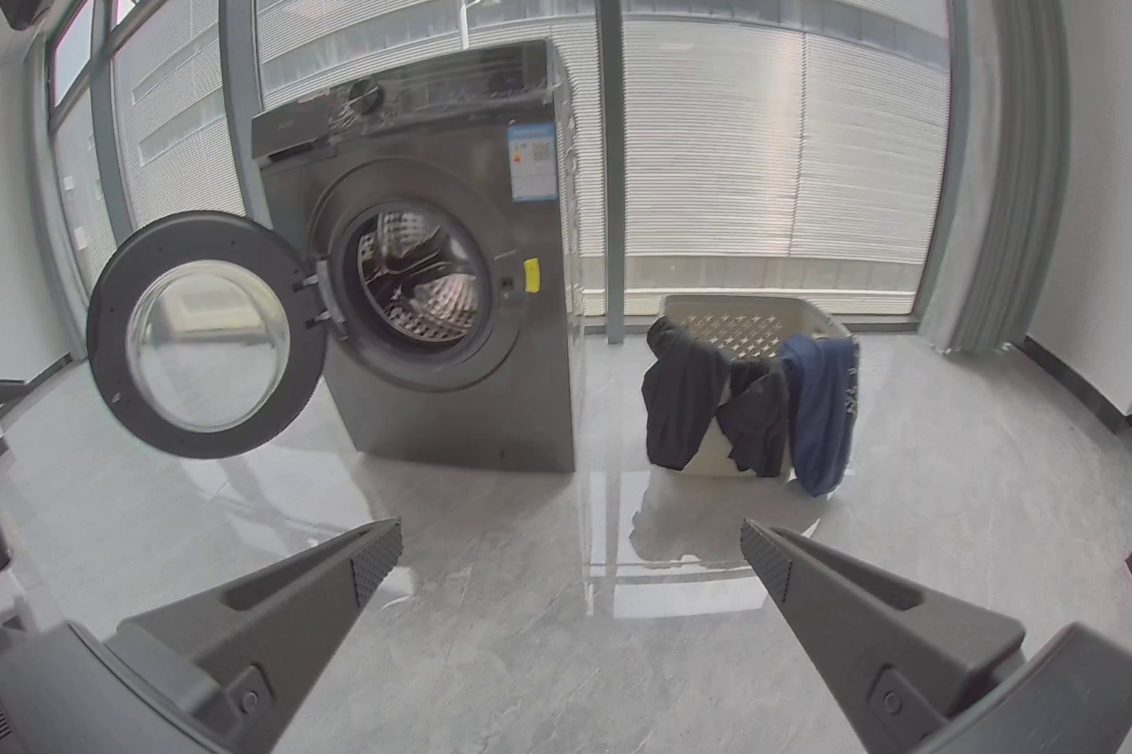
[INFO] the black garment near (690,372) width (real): 142 mm
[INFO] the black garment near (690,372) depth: 612 mm
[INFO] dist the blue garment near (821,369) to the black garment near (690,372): 243 mm
